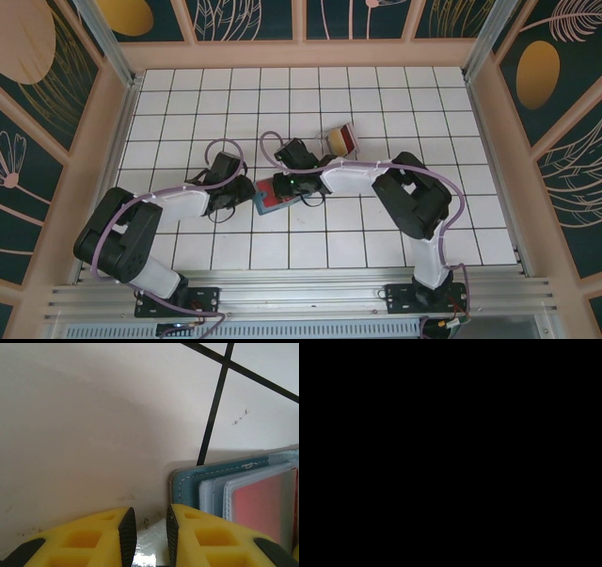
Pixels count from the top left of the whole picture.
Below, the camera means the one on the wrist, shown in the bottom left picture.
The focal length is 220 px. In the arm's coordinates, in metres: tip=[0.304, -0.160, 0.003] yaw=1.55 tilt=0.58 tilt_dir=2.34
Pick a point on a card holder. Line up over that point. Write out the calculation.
Card holder: at (192, 479)
Going straight down, the gripper lands at: (148, 513)
Offset right in the image ≈ 0.018 m
Offset up in the image ≈ 0.014 m
Image right, in the arm's axes = (cos(yaw), sin(yaw)) = (cos(1.55), sin(1.55)) = (0.021, 1.000)
Image up, in the arm's axes = (-sin(yaw), cos(yaw)) = (-1.000, 0.021)
Move = offset right × image right + offset up × image up = 0.018 × (0.021, 1.000) + 0.014 × (-1.000, 0.021) = (-0.014, 0.018) m
Goal = tip + move = (0.304, -0.160) + (-0.014, 0.018) = (0.290, -0.142) m
Length of the move = √((-0.014)² + 0.018²) = 0.023 m
Lined up before the move (within 0.02 m)? 0.023 ≥ 0.02, so no
